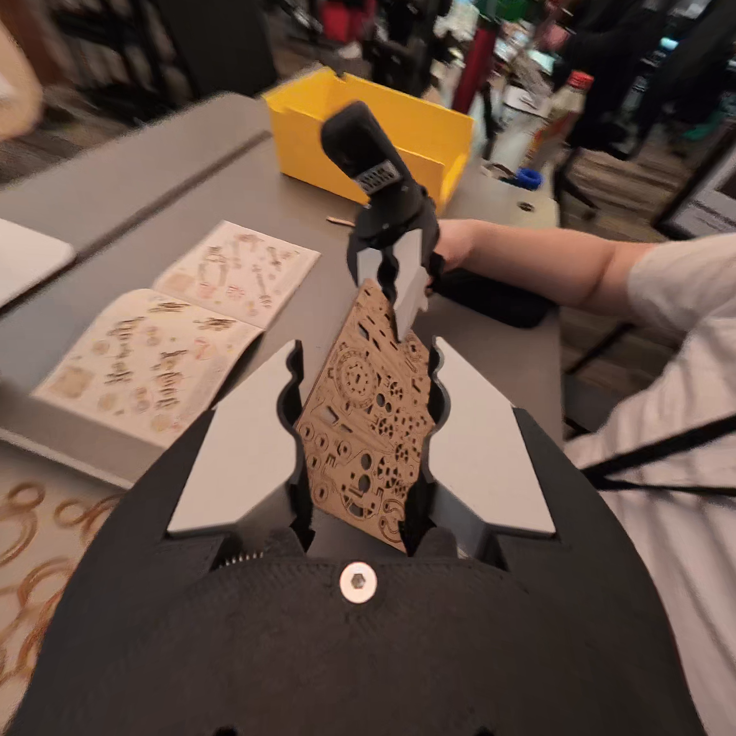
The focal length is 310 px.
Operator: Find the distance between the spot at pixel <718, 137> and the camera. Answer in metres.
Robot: 2.744 m
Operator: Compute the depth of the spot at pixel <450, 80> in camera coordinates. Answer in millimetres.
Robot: 1030 mm
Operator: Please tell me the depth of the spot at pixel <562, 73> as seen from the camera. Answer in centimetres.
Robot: 137.2 cm
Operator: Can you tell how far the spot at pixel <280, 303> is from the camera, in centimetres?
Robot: 36.8 cm
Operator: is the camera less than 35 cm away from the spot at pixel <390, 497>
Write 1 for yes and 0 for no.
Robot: 1
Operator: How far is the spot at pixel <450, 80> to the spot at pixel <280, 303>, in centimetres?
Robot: 116.8 cm
